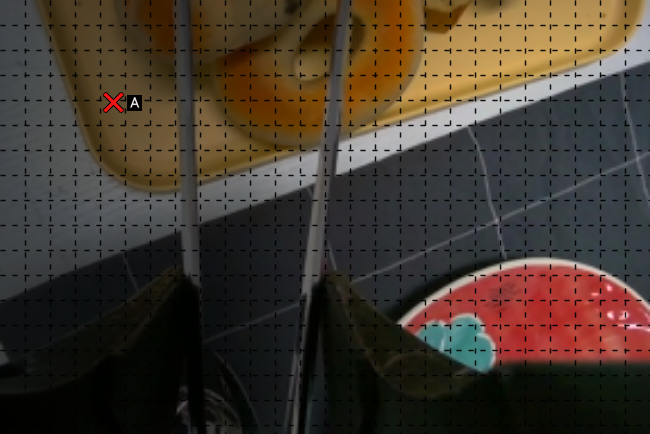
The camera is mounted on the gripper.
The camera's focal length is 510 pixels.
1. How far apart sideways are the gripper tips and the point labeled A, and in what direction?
72 millimetres to the left.
